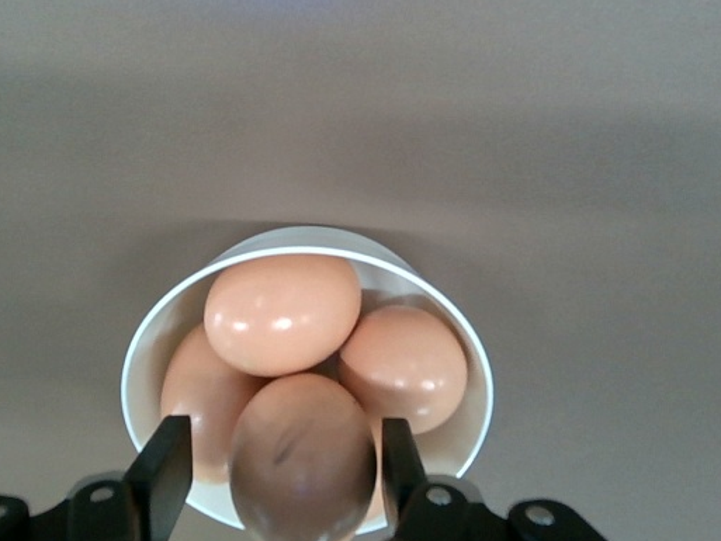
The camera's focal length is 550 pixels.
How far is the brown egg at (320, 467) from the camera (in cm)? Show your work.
Physical size ~ 3.8 cm
Endpoints: (231, 467), (374, 467)
Size in the image = 374 - 231 = 143 px
Distance = focal length * physical size / size in the image = 550 * 3.8 / 143 = 14.6 cm
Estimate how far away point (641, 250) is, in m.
0.199
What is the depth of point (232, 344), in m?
0.162
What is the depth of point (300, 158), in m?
0.186
